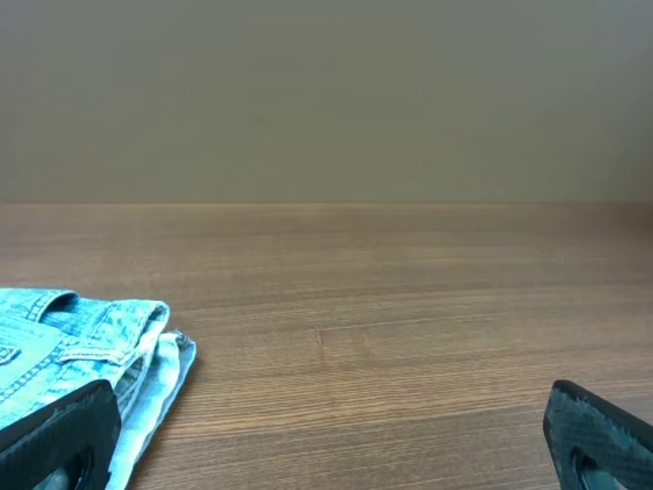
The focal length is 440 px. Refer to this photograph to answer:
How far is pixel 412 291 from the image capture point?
45.4 centimetres

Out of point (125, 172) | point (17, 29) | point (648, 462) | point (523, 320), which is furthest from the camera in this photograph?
point (125, 172)

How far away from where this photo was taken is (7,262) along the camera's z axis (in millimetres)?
445

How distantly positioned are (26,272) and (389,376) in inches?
14.15

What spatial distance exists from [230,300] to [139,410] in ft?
0.490

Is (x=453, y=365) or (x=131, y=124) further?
(x=131, y=124)

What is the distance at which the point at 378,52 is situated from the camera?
546 mm

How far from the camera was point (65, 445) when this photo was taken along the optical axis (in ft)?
0.256

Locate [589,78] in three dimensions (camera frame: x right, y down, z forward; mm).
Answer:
(372, -236, 611)

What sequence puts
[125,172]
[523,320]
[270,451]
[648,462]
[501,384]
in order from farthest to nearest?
[125,172] > [523,320] > [501,384] > [270,451] > [648,462]

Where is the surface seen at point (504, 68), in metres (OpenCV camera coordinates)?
(0.238, -0.236, 0.583)

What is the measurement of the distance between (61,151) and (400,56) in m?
0.435

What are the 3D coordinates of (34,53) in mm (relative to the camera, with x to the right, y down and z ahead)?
(-320, -210, 487)

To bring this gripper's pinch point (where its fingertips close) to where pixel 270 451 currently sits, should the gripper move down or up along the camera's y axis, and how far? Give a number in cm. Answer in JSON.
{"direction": "down", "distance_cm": 9.7}

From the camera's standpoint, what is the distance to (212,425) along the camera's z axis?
294 millimetres

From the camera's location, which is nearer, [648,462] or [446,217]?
[648,462]

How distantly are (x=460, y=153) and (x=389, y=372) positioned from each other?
1.298 ft

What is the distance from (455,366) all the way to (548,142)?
1.471ft

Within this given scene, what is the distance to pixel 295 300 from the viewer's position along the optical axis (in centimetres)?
42.5

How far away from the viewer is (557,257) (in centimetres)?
54.2

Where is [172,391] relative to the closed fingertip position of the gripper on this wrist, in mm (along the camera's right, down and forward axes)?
(-105, 65, 204)

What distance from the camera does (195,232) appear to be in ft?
1.734

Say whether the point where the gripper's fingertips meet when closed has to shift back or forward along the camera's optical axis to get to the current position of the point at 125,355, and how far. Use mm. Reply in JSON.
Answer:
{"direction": "forward", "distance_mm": 183}

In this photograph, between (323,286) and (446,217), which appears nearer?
(323,286)

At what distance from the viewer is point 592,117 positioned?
64.3 cm

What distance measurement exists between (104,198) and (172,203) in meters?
0.085

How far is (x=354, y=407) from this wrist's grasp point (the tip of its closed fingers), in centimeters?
23.7
